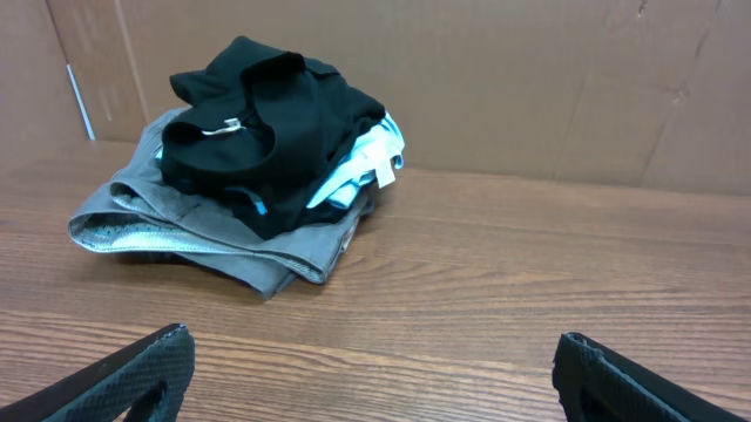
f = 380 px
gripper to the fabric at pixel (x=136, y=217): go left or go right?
Left, that's it.

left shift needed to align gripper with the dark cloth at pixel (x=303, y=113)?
Yes

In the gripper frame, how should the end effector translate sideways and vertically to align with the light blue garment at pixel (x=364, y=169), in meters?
To center the light blue garment at pixel (x=364, y=169) on the tool axis, the gripper moves 0.013 m left and 0.059 m down.

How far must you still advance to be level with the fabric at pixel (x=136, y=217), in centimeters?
23.3 cm or so.

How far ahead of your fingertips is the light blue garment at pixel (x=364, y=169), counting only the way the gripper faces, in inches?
About 11.6 in.

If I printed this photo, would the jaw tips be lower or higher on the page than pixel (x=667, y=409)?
In the photo, the jaw tips appear higher than pixel (x=667, y=409).

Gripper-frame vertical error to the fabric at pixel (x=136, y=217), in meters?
In the end effector's frame, the vertical correction needed to align with the fabric at pixel (x=136, y=217) is 0.083 m down.

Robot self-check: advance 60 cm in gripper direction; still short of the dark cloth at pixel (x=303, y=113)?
No

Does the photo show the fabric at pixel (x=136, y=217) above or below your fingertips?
The fabric at pixel (x=136, y=217) appears above the fingertips in the photo.

